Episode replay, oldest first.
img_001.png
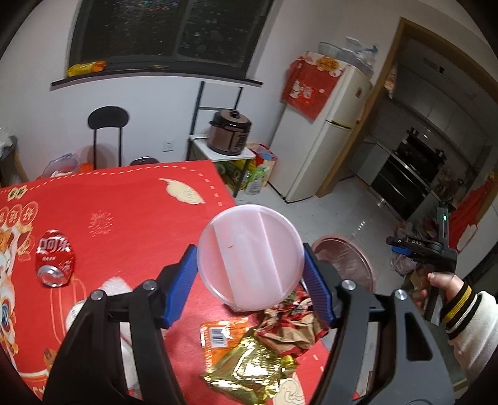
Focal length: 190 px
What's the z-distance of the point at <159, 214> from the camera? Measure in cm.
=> About 40.2 cm.
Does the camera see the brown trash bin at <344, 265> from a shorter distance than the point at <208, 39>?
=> Yep.
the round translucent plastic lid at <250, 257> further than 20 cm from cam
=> Nope.
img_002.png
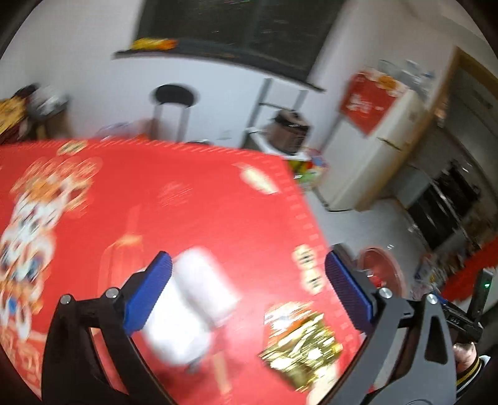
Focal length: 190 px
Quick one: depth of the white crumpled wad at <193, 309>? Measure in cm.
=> About 23.2 cm.
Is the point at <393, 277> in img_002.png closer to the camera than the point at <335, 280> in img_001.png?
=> Nope.
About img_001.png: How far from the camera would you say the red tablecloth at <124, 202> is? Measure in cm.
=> About 38.8 cm.
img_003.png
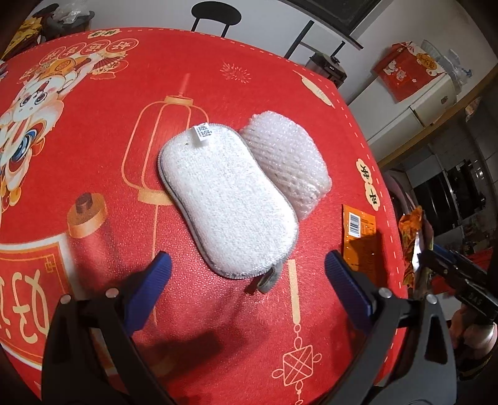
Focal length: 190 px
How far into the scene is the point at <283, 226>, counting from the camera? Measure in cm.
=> About 16.5 cm.
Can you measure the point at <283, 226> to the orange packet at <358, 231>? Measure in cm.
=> About 16.1 cm.
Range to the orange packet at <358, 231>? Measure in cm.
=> About 25.1 cm.
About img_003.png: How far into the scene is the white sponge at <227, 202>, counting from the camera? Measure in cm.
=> About 16.0 cm.
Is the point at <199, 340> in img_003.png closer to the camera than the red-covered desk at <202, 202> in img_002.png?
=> Yep.
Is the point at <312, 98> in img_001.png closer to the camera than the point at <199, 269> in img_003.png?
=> Nope.
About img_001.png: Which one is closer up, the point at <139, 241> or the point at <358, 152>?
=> The point at <139, 241>.
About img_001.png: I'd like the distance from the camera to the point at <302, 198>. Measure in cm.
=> About 193.2 cm.
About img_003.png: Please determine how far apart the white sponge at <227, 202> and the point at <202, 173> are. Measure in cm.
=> About 3.4 cm.
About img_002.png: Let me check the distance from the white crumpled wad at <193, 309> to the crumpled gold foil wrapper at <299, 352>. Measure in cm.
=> About 19.1 cm.
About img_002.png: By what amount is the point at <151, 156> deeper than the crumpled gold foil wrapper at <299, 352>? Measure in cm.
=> About 21.9 cm.
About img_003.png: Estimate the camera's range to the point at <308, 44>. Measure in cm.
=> About 101.9 cm.
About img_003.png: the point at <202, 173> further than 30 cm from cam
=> Nope.
